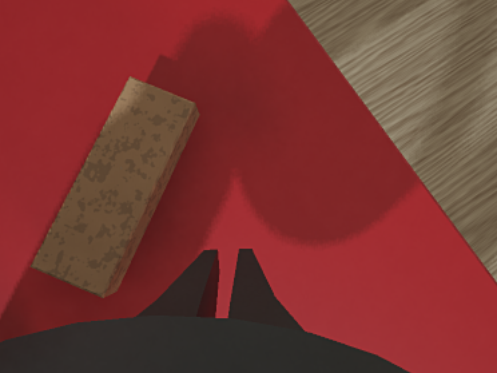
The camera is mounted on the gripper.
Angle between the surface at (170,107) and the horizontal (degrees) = 0
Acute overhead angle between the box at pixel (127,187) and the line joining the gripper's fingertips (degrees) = 66
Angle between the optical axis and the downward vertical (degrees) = 7
